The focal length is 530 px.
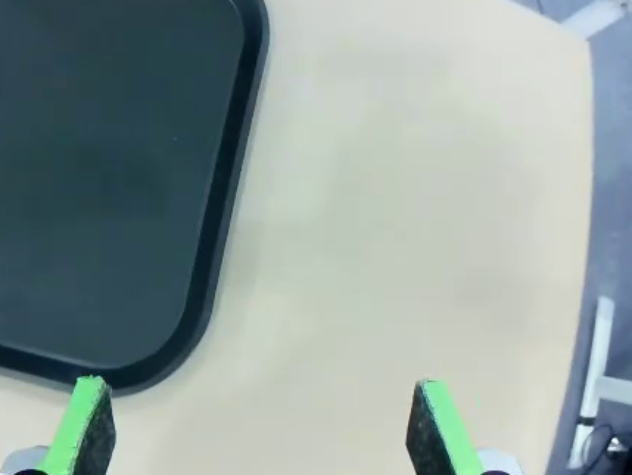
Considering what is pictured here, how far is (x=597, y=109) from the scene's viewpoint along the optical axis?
1.425 m

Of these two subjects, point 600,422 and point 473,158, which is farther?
point 600,422

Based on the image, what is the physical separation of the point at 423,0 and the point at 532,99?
104 millimetres

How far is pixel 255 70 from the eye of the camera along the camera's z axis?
11.44 inches

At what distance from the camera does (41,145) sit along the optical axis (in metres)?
0.267

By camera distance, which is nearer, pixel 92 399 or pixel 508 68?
pixel 92 399

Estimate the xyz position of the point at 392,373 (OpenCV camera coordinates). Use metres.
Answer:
(0.046, 0.081, 0.308)

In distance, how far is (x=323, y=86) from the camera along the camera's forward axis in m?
0.315

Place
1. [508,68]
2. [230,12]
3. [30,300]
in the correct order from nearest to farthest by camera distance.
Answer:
[30,300] → [230,12] → [508,68]

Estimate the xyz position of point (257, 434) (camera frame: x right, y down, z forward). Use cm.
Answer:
(-3.2, 11.1, 28.5)

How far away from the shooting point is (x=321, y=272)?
303mm

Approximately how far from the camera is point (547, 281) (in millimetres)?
341

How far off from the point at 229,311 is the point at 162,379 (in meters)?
0.053

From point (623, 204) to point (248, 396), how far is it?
1.505 metres

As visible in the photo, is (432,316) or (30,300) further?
(432,316)

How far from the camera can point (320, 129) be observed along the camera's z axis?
1.023ft

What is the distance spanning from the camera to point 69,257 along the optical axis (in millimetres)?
266

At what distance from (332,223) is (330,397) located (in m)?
0.101

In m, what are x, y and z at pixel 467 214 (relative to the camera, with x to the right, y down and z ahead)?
(0.097, -0.014, 0.330)

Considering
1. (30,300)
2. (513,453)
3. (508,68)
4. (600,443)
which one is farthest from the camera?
(600,443)

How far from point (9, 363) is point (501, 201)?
12.31 inches

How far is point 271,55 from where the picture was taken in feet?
1.014

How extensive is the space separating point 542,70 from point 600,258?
4.015ft
